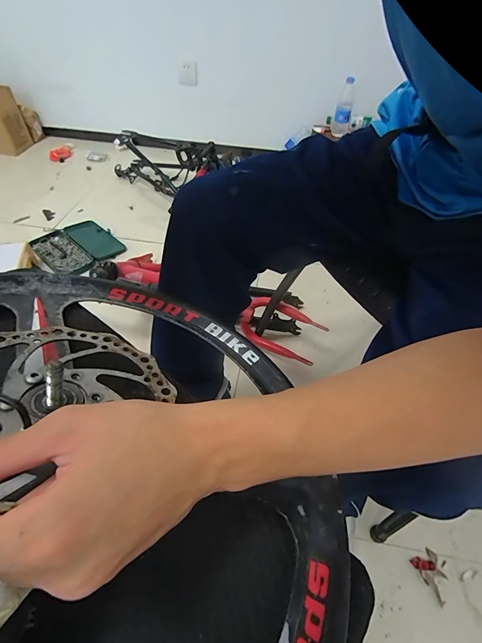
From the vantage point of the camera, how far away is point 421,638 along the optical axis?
20.40 inches

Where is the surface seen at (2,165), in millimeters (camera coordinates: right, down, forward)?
(-1177, -768, 1576)

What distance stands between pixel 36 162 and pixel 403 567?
2083 mm

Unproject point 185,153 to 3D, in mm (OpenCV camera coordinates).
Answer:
(-201, -610, 1158)

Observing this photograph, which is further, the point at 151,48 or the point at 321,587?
the point at 151,48

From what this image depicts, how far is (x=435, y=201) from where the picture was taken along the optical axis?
0.40 m

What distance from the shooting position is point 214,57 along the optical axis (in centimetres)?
142.8

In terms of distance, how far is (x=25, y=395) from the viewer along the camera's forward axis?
0.665ft

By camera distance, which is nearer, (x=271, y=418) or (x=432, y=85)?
(x=271, y=418)

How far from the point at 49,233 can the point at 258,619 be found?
133.4cm

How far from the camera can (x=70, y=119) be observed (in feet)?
5.36

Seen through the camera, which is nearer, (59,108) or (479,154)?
(479,154)

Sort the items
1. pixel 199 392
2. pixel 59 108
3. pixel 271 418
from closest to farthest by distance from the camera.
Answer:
pixel 271 418 < pixel 199 392 < pixel 59 108

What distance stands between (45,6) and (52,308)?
1.39m

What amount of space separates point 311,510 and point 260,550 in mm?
46

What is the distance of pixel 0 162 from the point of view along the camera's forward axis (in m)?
1.60

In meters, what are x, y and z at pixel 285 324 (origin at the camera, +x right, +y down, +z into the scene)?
(0.125, 0.008, 0.893)

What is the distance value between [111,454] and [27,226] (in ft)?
4.64

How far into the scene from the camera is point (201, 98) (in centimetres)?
152.9

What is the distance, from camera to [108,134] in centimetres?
166.8

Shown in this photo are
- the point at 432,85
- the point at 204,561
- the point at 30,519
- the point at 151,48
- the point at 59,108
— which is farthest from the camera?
the point at 59,108

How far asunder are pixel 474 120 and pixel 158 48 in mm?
1588

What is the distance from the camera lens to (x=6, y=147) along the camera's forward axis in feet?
5.24
